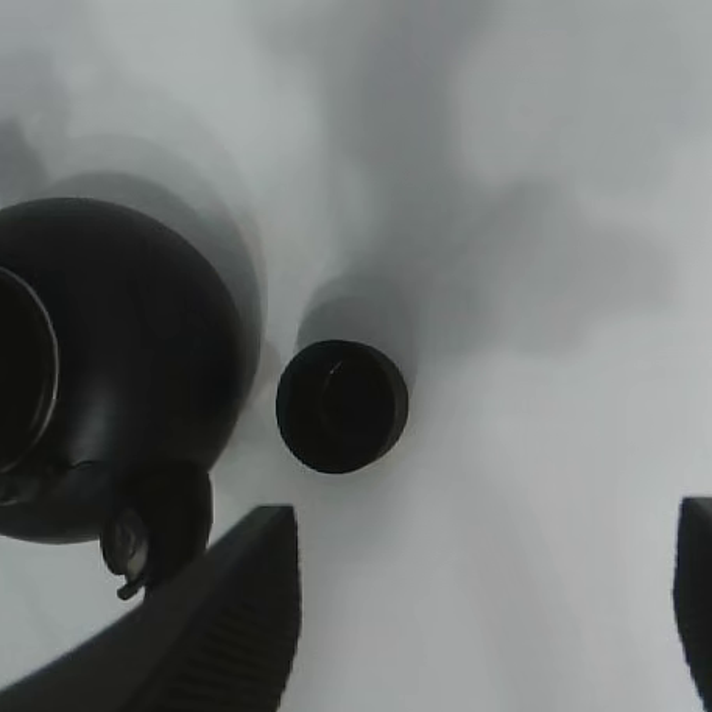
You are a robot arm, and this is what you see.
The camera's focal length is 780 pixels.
Q: Edge to edge, how wide is the teacup in centimetres? No need to be exact. Say it as you would aloud.
A: five centimetres
Q: Check which of the teacup and the kettle is farther from the camera.
A: the teacup
